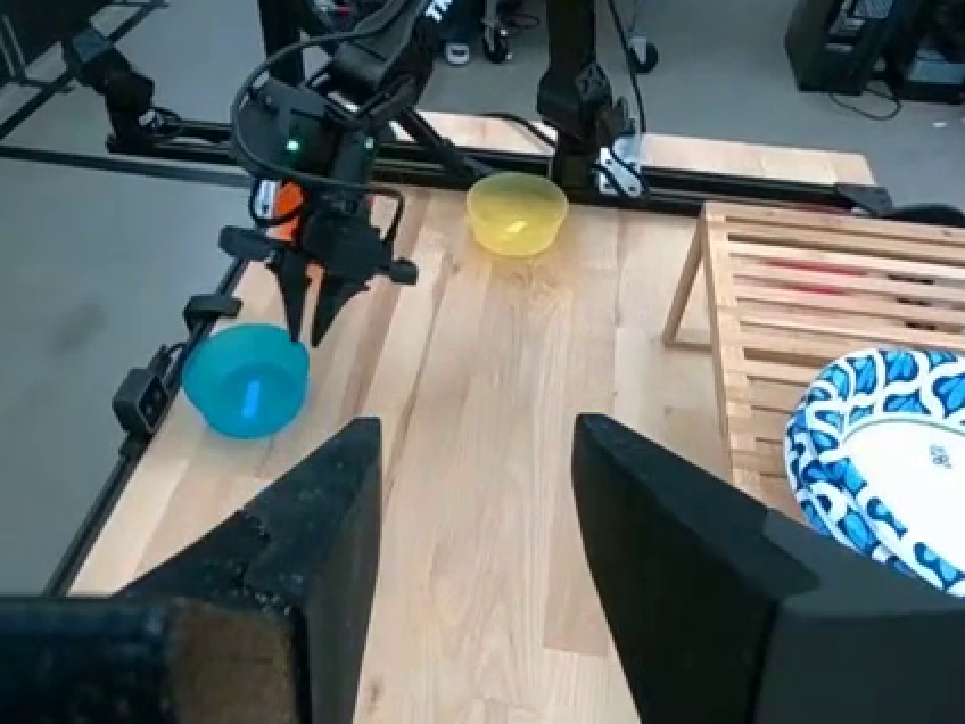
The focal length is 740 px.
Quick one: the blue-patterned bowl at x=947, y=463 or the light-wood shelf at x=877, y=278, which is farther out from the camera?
the light-wood shelf
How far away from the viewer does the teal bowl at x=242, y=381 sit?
approx. 70.3 cm
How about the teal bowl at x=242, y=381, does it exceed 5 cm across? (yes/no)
yes
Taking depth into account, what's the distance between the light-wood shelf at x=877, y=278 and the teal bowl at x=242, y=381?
approx. 54.9 cm
